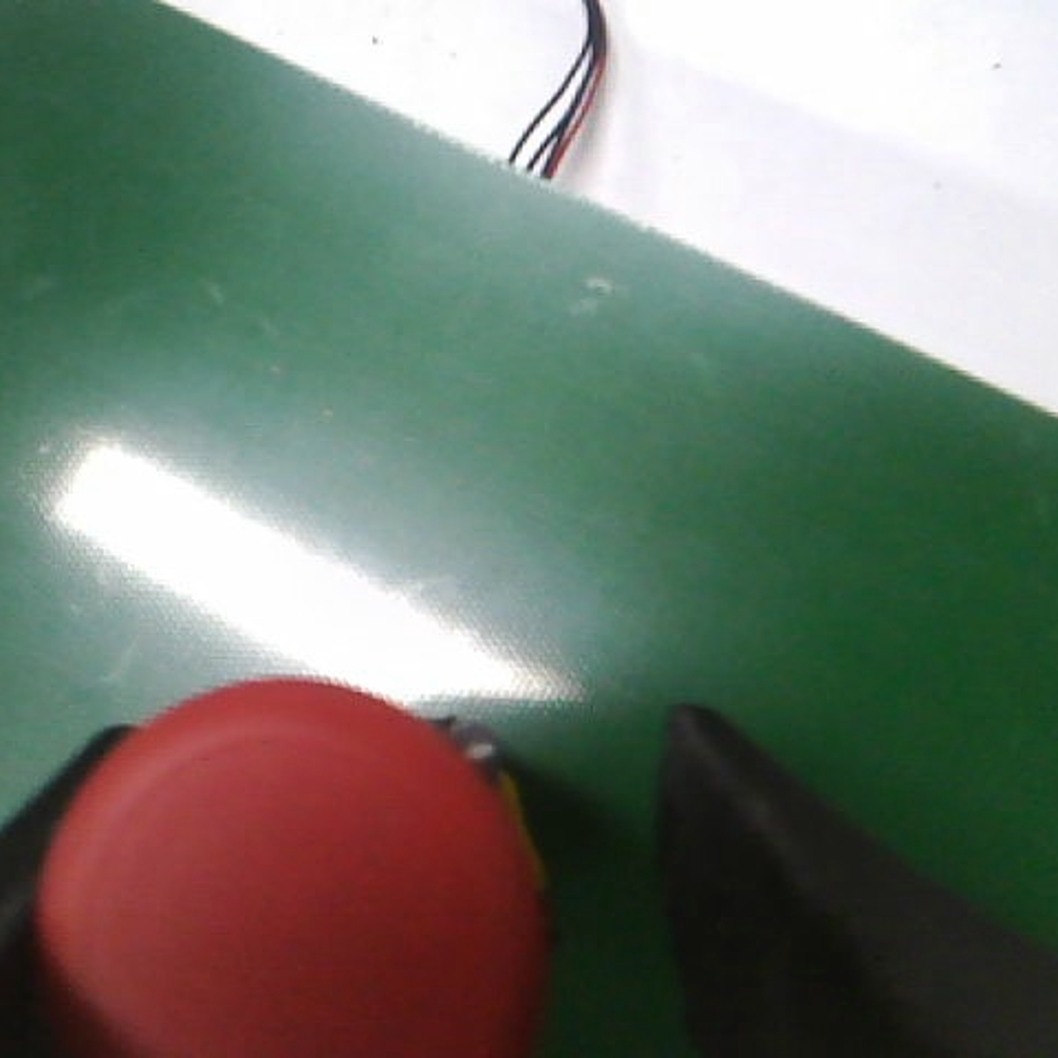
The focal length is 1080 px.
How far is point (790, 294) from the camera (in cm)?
16.0
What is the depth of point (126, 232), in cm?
17.4
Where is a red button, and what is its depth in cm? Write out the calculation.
Position in the image: (287, 876)
Endpoints: (47, 869), (532, 869)
Apparent size = 532 - 47 = 485 px
Physical size: about 3.9 cm
Depth = focal length * physical size / apparent size = 1080 * 3.9 / 485 = 8.7 cm
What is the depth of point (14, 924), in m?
0.082
